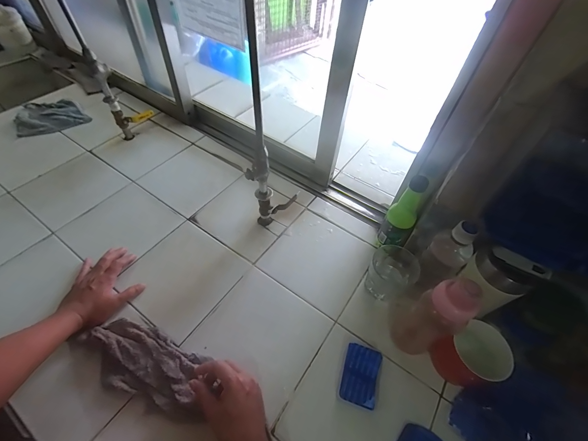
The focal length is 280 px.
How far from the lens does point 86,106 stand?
3.212ft

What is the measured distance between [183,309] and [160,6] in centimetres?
70.4

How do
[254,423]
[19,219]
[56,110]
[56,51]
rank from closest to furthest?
1. [254,423]
2. [19,219]
3. [56,110]
4. [56,51]

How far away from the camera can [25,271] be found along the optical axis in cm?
58.7

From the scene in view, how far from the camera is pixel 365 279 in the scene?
23.07 inches

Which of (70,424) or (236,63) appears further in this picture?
(236,63)

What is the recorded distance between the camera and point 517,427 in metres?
0.410

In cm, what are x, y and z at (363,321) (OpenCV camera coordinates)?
(13.2, 19.3, 53.9)

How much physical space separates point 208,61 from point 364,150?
6.514ft

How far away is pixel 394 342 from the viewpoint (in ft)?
1.671

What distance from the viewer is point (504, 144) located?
348 mm

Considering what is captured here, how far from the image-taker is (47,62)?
1.144 m

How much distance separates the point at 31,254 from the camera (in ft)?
1.974

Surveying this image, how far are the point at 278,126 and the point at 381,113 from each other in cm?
90.3

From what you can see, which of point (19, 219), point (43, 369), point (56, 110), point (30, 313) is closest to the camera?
point (43, 369)

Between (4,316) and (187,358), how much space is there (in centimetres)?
39.5

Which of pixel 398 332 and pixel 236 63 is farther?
pixel 236 63

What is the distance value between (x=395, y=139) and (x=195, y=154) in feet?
3.734

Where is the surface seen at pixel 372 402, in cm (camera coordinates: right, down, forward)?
(12.5, 28.9, 44.7)

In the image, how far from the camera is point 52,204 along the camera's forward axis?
691mm

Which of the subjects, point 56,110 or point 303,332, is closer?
point 303,332

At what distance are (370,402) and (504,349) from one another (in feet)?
0.739

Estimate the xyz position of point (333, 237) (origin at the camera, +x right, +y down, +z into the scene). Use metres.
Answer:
(0.092, 0.040, 0.659)
